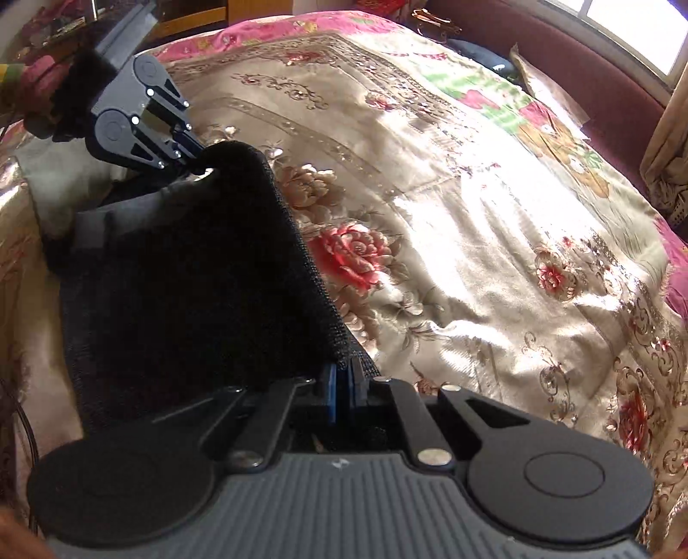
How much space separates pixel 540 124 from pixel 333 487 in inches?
37.01

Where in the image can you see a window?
(636, 26)

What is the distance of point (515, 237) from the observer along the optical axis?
1.376 ft

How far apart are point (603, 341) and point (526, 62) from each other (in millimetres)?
1736

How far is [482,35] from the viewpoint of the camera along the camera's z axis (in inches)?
53.41

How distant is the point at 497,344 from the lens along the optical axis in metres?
0.336

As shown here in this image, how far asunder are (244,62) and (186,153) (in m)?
0.470

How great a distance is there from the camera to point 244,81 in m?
0.512

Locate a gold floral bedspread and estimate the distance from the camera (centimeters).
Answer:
(473, 214), 42.6 centimeters

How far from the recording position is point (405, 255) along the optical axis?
0.372m

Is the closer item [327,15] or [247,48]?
[247,48]

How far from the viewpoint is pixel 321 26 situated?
0.796m

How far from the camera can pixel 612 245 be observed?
1.472 feet

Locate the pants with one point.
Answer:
(193, 280)

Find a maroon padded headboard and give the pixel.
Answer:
(602, 77)

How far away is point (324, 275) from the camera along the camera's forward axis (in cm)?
34.6

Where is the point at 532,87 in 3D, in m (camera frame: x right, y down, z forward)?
(0.940, -0.987, 1.117)

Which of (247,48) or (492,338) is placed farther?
(247,48)

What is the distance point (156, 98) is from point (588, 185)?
2.636ft

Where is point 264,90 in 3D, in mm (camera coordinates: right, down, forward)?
(-141, -376, 510)

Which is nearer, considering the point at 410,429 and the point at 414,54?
the point at 410,429
